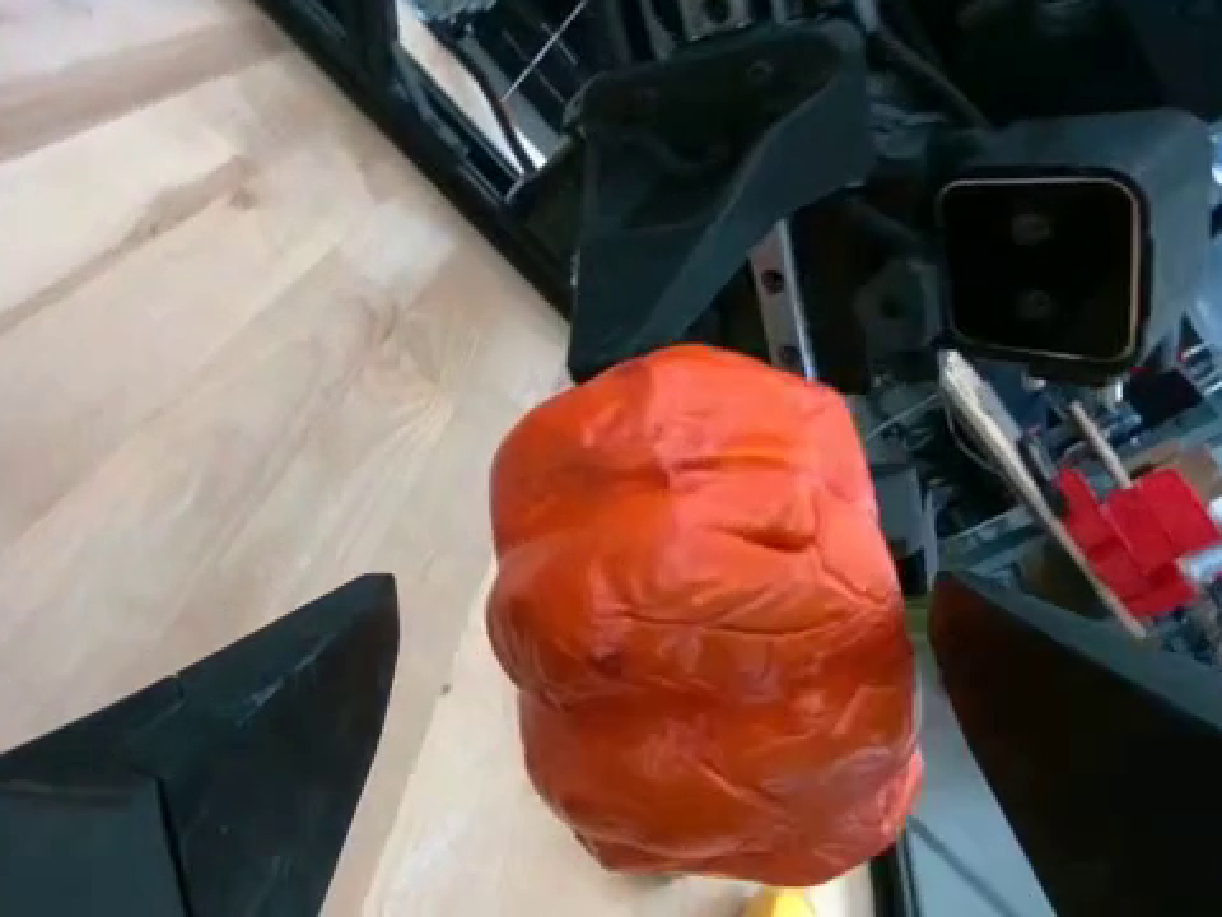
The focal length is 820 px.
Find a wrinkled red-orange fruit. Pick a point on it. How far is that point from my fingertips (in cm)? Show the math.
Where the fingertips would meet: pixel (664, 602), depth ≈ 10.9 cm
Wrinkled red-orange fruit: pixel (701, 640), depth ≈ 9.5 cm
Ahead = object depth - fingertip depth = 9.5 - 10.9 = -1.4 cm
Right of the fingertips ≈ 0.3 cm
Down from the fingertips ≈ 0.2 cm
Straight-line distance = sqrt(ahead^2 + right^2 + down^2) = sqrt((-1.4)^2 + 0.3^2 + 0.2^2) = 1.4 cm
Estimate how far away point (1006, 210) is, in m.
0.180
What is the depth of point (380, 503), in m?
0.334
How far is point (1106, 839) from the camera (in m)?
0.076
